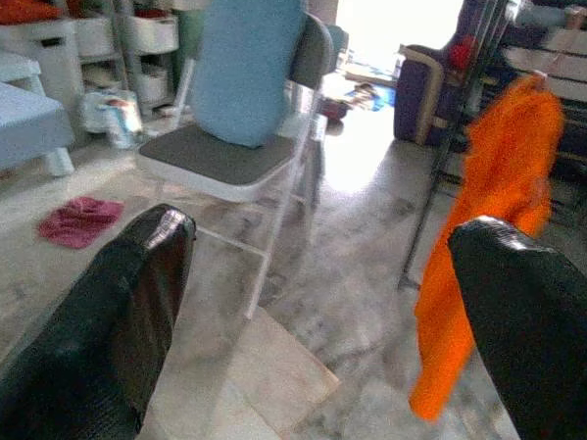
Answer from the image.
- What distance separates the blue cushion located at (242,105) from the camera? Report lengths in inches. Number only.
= 41.8
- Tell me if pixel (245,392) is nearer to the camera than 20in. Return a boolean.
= false
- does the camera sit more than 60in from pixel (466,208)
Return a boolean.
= false
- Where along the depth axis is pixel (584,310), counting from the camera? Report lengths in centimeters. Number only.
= 6.4
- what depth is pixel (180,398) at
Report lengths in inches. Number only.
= 36.8
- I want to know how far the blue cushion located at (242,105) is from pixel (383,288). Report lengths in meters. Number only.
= 0.702
